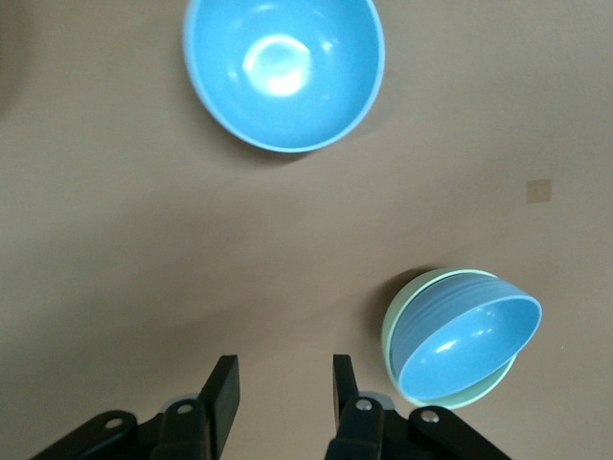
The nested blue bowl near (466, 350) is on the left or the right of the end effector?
right
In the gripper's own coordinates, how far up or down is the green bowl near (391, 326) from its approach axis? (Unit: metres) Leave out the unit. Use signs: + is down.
0.030
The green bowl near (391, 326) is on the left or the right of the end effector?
right
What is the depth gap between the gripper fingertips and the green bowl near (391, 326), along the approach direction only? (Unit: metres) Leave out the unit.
0.151
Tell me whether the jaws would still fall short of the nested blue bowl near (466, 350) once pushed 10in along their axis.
no
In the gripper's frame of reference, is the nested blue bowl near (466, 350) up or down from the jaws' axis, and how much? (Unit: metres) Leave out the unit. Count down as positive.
0.065
